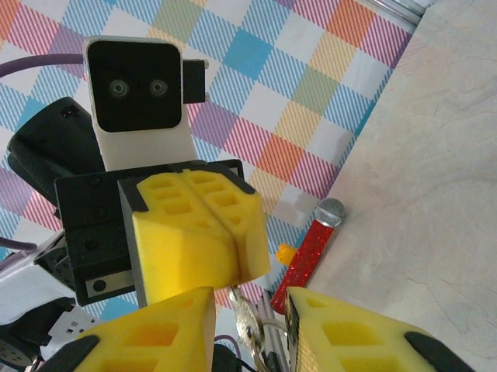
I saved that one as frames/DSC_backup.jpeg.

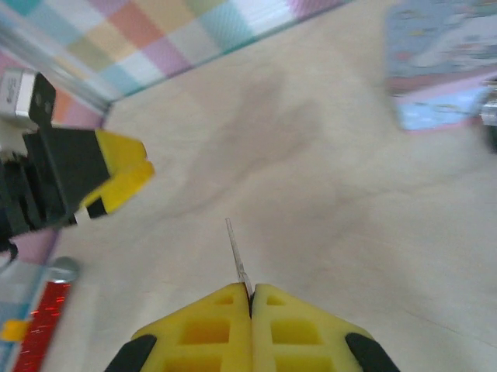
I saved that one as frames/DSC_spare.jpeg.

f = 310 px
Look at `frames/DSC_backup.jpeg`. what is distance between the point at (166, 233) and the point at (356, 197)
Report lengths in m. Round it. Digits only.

0.48

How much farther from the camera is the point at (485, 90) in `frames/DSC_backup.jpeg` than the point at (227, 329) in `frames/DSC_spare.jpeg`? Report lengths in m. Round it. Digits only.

0.28

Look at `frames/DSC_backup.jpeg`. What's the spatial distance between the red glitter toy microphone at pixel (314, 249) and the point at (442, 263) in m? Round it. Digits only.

0.26

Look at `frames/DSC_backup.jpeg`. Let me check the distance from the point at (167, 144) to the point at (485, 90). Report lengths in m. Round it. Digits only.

0.38

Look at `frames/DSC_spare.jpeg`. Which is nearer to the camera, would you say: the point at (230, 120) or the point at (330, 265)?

point at (330, 265)

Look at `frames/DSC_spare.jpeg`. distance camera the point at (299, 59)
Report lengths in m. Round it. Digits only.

0.50

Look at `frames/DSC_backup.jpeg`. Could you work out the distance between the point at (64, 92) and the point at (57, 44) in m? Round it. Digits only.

0.10

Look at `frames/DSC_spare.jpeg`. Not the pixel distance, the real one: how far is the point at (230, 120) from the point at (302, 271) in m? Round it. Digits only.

0.29

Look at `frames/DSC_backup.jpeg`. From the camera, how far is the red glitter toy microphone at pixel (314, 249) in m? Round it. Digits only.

0.54

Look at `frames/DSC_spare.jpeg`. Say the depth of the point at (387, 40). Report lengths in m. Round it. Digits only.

0.32

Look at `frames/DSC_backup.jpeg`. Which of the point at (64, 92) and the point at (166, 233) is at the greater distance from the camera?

point at (64, 92)

